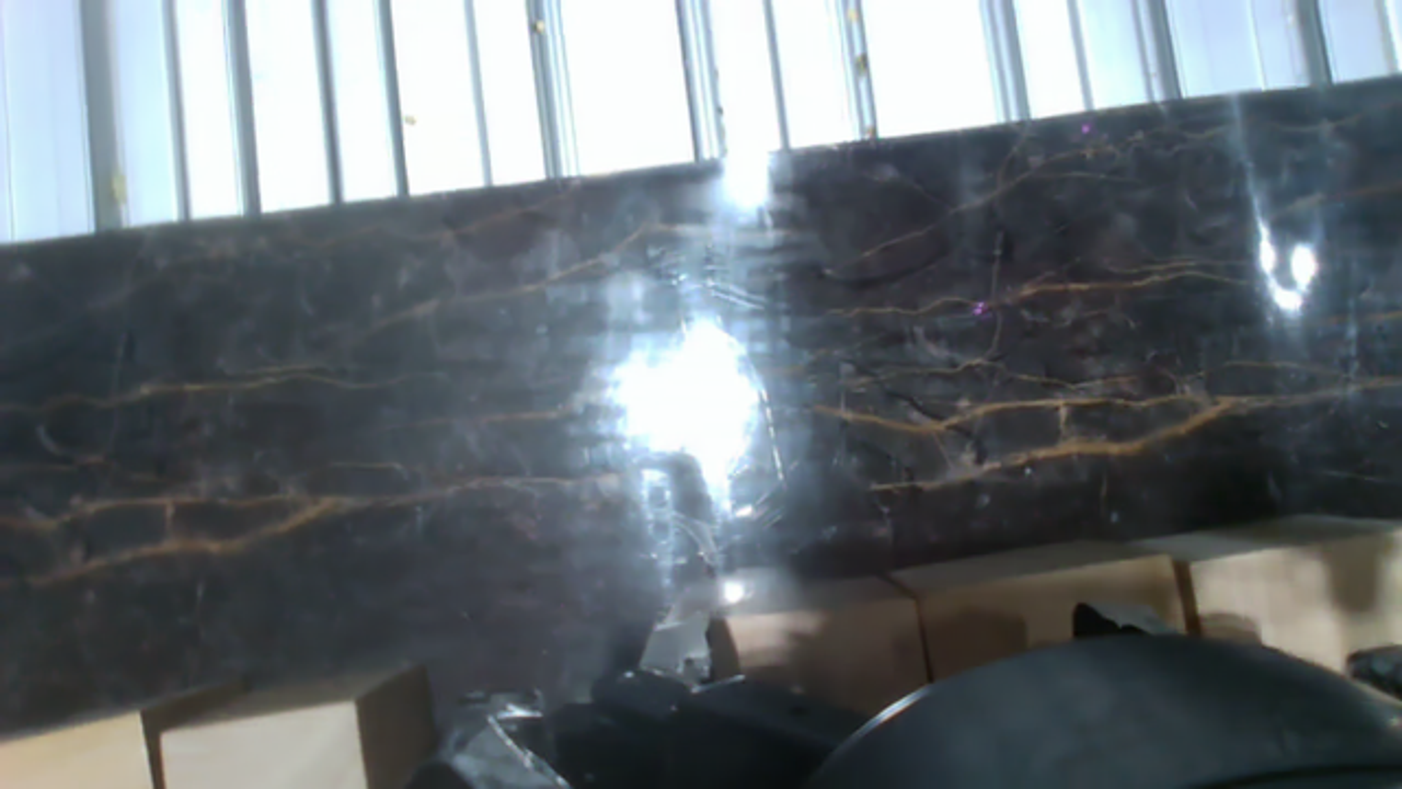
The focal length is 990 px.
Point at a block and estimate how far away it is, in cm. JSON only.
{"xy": [323, 735], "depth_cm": 23.2}
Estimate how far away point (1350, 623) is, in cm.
22.1
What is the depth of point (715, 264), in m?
0.290
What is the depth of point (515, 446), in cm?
28.7
